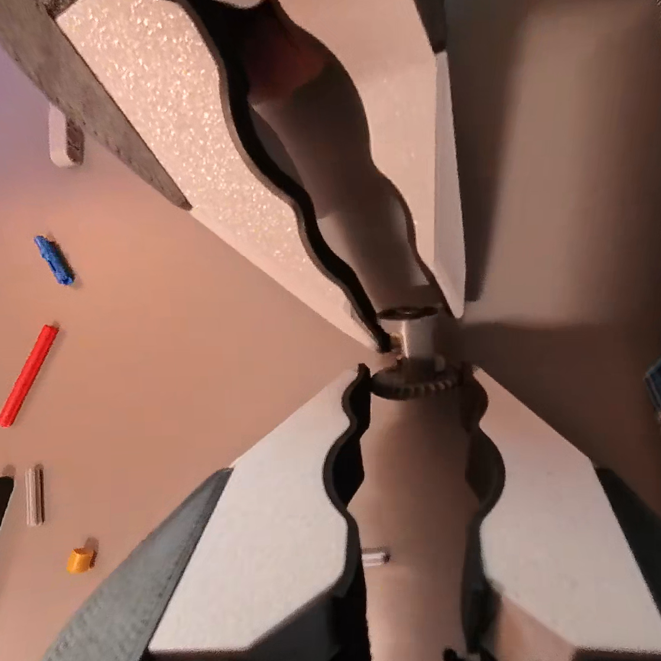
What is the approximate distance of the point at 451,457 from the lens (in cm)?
14.8

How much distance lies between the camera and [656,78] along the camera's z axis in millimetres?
150

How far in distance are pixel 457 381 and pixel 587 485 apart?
6.0cm

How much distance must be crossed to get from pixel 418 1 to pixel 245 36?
5.9cm

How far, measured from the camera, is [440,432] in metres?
0.152

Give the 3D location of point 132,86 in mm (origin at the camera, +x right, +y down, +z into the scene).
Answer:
(-40, -50, 126)

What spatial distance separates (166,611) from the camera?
6.6cm

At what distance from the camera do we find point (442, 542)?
0.467ft

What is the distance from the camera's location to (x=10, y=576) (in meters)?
0.211

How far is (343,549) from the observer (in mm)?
72

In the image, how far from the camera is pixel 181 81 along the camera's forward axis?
0.123 meters

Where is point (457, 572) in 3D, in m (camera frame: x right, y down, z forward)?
(0.042, 0.079, 0.138)

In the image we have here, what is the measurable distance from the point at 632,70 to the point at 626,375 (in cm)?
9.7

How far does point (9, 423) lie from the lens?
225 millimetres

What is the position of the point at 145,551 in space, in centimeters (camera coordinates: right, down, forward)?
(-2.9, 3.6, 7.7)
